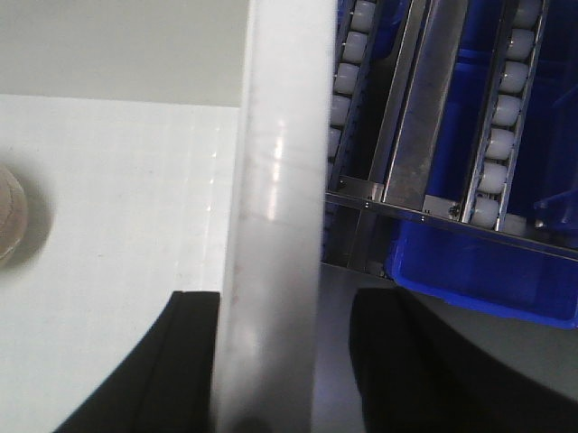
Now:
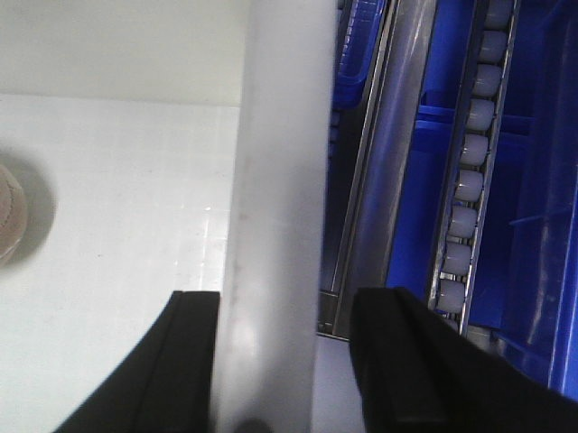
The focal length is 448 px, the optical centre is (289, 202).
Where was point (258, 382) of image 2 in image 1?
moved
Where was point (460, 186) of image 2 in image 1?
[506, 80]
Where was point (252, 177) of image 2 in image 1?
moved
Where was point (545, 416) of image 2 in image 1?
on the gripper
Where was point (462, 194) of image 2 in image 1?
[508, 88]
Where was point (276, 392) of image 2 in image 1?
moved
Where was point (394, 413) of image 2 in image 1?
on the gripper
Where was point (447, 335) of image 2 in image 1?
on the gripper
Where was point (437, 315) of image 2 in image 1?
on the gripper
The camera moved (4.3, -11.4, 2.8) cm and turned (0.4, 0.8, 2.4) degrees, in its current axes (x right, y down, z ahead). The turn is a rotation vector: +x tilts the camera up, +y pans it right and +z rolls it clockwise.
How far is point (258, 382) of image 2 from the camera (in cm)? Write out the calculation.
In image 1: it moved, so can't triangulate
Depth by eye ≈ 7.7 cm
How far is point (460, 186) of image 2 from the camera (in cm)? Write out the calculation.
In image 1: (506, 80)
Lens distortion: small
Corrected for the turn = (506, 80) rotated by (-0.4, -0.8, -2.4) degrees = (493, 75)
Disparity in y = 75 − 186 = -111 px
Pixels from centre = 75 − 202 = -127 px
Depth = (focal length × move down − pixels from centre × move ahead) / disparity = (448 × (-11.4) − (-127) × 2.8) / (-111) = (-5107.2 − (-355.6)) / (-111) = -4751.6 / (-111) = 42.8 cm
